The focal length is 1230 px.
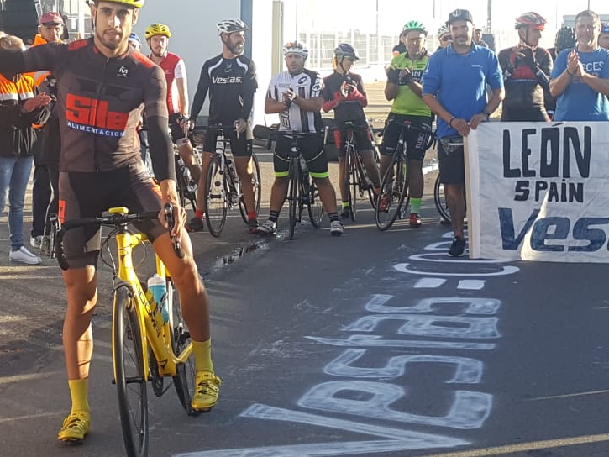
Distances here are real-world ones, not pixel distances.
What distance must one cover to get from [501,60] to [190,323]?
8249mm

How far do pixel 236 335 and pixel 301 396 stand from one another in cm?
154

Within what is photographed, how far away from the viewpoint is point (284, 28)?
26.1m

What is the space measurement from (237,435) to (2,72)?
1.98m

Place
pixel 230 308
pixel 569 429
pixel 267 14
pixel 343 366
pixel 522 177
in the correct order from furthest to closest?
pixel 267 14 > pixel 522 177 > pixel 230 308 > pixel 343 366 > pixel 569 429

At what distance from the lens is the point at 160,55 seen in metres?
11.9

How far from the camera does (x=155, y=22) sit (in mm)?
21834

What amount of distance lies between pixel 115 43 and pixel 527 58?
7809mm

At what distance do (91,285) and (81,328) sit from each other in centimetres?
22

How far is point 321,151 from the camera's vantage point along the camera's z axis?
12551mm

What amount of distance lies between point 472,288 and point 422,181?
3393 mm

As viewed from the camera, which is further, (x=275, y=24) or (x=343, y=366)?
(x=275, y=24)

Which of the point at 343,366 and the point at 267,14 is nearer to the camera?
the point at 343,366

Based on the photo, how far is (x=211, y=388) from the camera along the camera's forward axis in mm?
6024

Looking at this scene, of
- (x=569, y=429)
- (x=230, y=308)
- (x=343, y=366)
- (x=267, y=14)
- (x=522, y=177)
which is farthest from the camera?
(x=267, y=14)

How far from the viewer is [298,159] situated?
12.5 m

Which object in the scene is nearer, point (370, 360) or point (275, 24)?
point (370, 360)

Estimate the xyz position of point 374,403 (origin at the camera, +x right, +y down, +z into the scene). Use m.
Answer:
(0.35, 0.89, 6.29)

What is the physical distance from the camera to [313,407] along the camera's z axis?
6160 millimetres

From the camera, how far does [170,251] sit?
568 cm

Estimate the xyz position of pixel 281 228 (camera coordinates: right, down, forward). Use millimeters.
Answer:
(-241, 4, 13048)

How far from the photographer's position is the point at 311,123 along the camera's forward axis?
1252 cm

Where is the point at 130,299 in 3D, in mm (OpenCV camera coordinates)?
(-755, 309, 5299)
